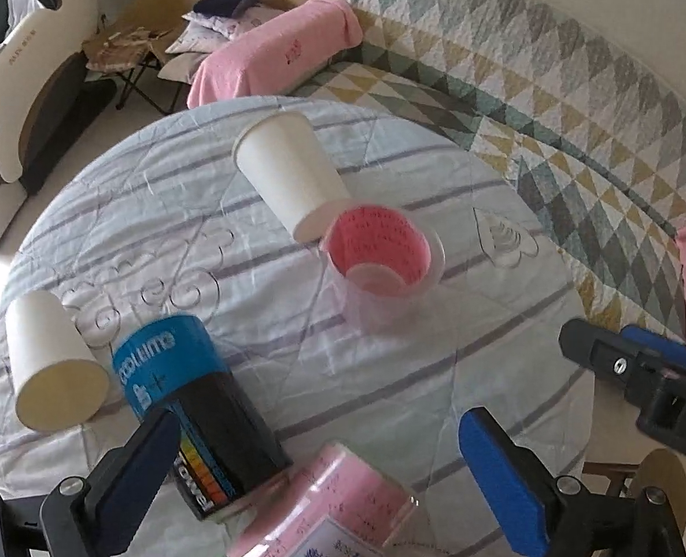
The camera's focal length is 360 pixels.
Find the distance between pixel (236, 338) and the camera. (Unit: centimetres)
~23.4 centimetres
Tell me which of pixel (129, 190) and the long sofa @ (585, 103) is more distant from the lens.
the long sofa @ (585, 103)
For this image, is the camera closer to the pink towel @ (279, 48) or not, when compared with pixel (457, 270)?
no
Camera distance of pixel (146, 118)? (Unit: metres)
~1.392 metres
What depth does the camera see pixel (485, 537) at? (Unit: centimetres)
~18.0 centimetres
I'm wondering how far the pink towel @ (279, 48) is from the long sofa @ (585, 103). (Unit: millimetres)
~910 millimetres
